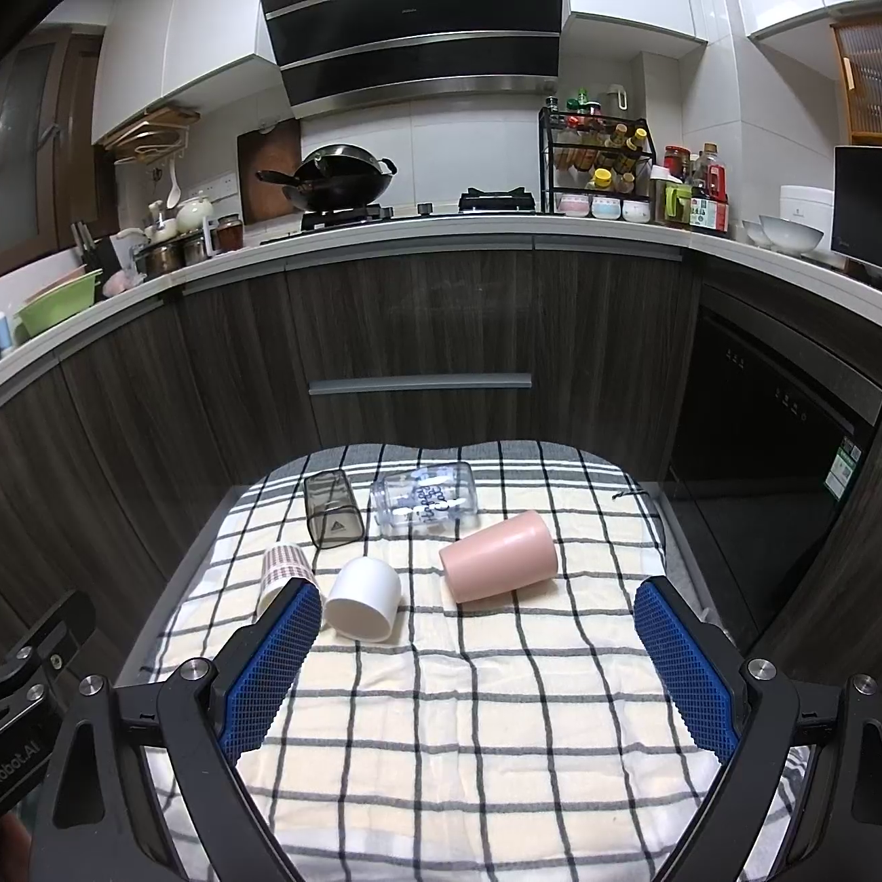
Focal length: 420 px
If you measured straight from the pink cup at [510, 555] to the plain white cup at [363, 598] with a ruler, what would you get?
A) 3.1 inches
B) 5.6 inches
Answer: B) 5.6 inches
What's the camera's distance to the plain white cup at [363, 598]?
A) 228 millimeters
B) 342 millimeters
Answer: B) 342 millimeters
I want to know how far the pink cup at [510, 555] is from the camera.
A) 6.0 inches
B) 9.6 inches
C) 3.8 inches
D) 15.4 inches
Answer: D) 15.4 inches
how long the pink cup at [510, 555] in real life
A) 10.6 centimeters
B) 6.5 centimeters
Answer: A) 10.6 centimeters
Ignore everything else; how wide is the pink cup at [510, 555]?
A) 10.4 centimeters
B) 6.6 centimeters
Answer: B) 6.6 centimeters
